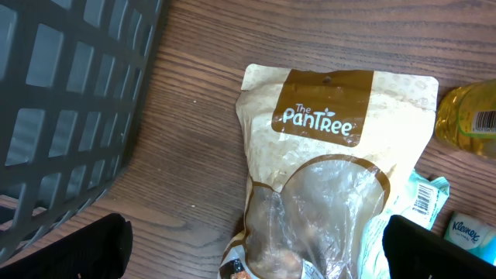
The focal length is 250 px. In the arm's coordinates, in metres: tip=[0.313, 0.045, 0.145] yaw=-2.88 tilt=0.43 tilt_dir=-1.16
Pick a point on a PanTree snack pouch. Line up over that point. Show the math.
PanTree snack pouch: pixel (325, 155)
Going straight down, the gripper lands at: (256, 177)
Error right in the picture ≈ 0.054 m
Error up in the picture ≈ 0.019 m
Picture right, in the arm's axes = (cos(yaw), sin(yaw)) = (cos(-2.88), sin(-2.88)) = (-0.966, -0.259)
Picture up, in the arm's axes = (-sin(yaw), cos(yaw)) = (0.259, -0.966)
Move = error right * picture right + error up * picture up = 0.054 * (-0.966, -0.259) + 0.019 * (0.259, -0.966) = (-0.047, -0.032) m
Goal = tip + move = (0.313, 0.045) + (-0.047, -0.032) = (0.266, 0.013) m
Length of the move = sqrt((-0.047)^2 + (-0.032)^2) = 0.057 m
Lined up before moving (within 0.02 m)? 0.057 >= 0.02, so no
